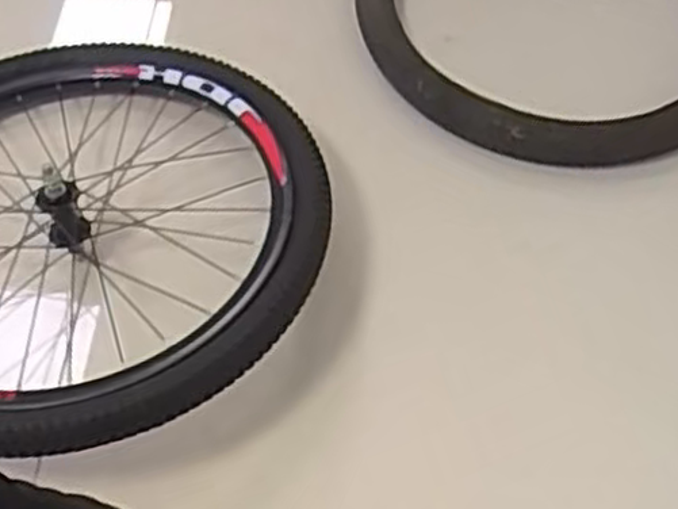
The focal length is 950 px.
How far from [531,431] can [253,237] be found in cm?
32.6

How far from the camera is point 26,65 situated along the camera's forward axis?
43.63 inches

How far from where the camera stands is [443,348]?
0.94 metres

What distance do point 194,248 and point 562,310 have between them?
1.238ft

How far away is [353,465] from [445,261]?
0.23 m

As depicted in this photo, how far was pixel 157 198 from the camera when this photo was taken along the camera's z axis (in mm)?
1013

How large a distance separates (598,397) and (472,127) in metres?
0.33

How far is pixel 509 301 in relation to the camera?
3.196 feet

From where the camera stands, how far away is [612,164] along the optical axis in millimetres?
1080

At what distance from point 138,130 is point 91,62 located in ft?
0.38

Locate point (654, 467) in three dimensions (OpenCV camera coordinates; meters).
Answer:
(0.286, 0.195, 0.905)

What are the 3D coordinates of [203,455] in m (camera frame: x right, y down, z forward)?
(-0.130, 0.190, 0.900)

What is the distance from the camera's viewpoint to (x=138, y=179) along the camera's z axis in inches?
39.54

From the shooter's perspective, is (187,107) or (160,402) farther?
(187,107)

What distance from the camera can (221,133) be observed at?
3.407 ft

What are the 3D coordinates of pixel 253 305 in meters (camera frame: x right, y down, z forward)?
(-0.078, 0.046, 0.861)

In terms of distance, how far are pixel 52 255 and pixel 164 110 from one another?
0.23 meters

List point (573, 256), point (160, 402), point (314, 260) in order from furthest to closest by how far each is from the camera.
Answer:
point (573, 256), point (314, 260), point (160, 402)

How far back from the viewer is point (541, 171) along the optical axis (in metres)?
1.07

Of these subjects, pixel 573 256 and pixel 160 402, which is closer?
pixel 160 402

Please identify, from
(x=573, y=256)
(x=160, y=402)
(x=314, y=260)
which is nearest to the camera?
(x=160, y=402)

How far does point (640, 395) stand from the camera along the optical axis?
943 mm

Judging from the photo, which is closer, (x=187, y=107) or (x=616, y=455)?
(x=616, y=455)
